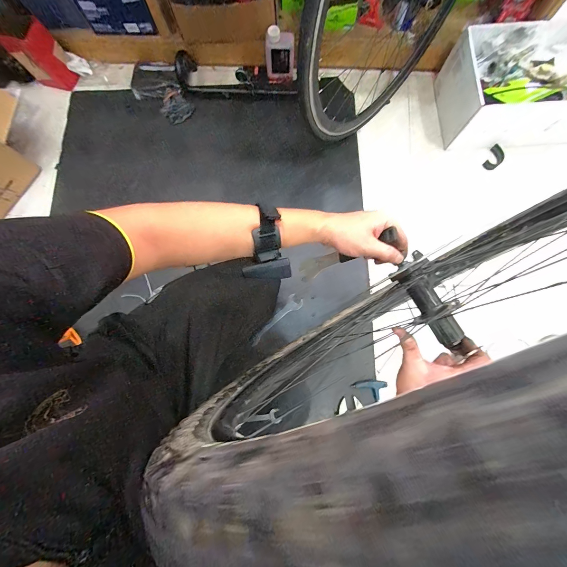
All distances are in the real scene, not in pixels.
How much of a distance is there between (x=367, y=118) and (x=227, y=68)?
570 mm

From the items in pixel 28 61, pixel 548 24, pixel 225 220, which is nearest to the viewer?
pixel 225 220

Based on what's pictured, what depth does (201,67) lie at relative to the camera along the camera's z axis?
97.1 centimetres

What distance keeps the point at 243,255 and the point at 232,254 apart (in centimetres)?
1.4

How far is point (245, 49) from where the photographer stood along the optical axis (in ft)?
3.146

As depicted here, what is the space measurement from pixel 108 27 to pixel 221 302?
103.1 centimetres

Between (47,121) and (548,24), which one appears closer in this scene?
(548,24)

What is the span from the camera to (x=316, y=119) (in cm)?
71.9

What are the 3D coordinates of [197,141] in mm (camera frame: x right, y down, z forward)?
(-327, -540, 1016)

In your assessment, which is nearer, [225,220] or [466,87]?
[225,220]

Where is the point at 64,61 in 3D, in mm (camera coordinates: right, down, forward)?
(-739, -751, 903)

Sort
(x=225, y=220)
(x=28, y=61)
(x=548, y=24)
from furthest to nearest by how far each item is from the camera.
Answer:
(x=28, y=61) > (x=548, y=24) > (x=225, y=220)

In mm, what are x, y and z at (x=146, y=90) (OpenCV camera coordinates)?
(-484, -683, 948)

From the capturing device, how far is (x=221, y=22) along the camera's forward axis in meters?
0.827

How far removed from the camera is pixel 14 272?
214 mm

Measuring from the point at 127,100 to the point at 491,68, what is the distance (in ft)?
4.088

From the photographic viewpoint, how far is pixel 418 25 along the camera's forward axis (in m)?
0.876

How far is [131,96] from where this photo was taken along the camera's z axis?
38.16 inches

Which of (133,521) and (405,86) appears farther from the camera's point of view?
(405,86)

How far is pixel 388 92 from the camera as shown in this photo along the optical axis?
89.5 cm

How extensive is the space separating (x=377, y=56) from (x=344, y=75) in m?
0.121

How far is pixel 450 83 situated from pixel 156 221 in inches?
44.96

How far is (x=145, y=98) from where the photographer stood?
97.0 cm
